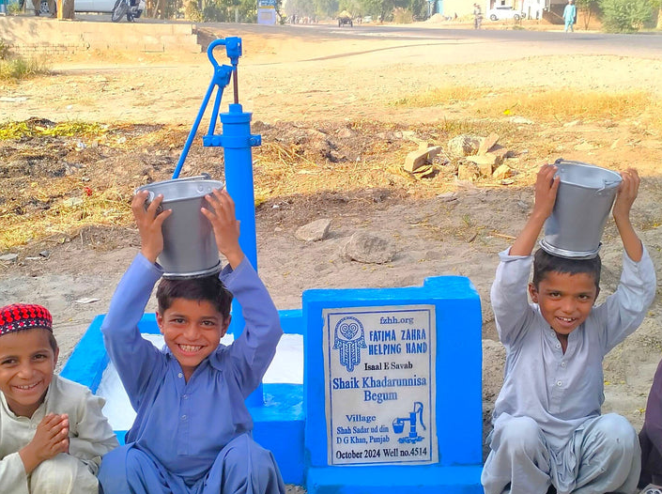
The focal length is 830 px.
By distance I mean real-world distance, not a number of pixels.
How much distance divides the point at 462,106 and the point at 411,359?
30.4 feet

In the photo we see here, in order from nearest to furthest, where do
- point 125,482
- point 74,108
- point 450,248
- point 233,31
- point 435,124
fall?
point 125,482 → point 450,248 → point 435,124 → point 74,108 → point 233,31

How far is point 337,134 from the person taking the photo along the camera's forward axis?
977 centimetres

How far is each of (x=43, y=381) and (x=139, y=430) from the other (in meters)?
0.35

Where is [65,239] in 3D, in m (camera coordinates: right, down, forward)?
(-2.08, -0.06, 6.42)

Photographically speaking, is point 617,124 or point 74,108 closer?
point 617,124

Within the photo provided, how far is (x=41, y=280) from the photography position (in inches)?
217

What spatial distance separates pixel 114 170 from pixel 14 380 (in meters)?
6.00

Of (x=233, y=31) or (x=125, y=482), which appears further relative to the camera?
(x=233, y=31)

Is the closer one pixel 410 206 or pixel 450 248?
pixel 450 248

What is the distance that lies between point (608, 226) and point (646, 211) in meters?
0.34

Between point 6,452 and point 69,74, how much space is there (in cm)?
1430

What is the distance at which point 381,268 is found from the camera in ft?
18.0

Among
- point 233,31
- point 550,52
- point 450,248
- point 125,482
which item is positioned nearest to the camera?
point 125,482

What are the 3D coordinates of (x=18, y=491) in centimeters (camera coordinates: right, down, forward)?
(-89, 69, 231)

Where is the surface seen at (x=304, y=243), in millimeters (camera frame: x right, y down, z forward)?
(-198, -24, 6213)

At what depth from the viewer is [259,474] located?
8.05ft

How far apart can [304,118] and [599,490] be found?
8925 mm

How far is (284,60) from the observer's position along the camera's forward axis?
19884 mm

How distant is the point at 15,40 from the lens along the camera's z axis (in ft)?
57.7

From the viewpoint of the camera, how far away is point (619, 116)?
1017 cm

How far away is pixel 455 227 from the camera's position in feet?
20.8

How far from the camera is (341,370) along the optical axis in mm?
2900
